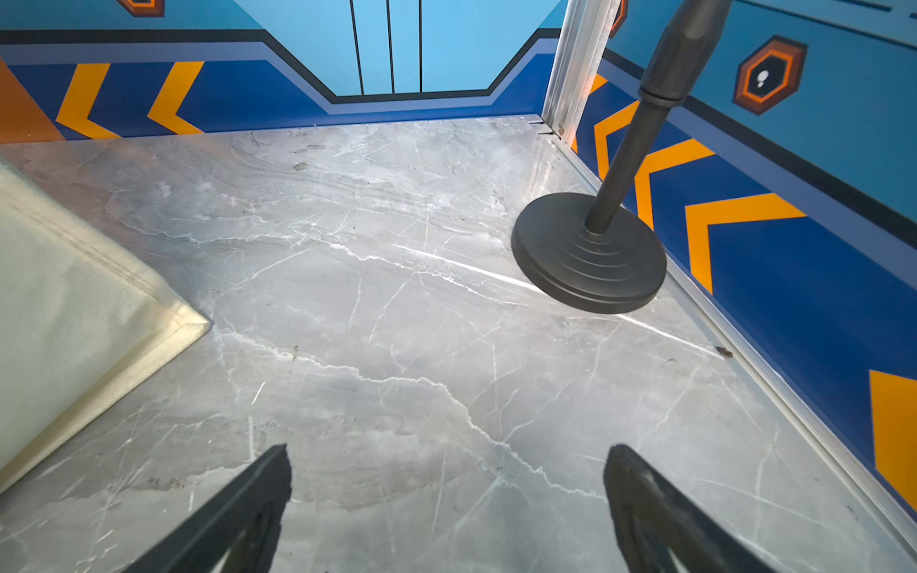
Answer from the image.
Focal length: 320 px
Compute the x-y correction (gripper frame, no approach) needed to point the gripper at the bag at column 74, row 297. Go 0.160 metres left and 0.021 metres up.
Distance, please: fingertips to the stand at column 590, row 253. 0.180 metres in a straight line.
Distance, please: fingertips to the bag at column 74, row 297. 0.170 metres in a straight line.
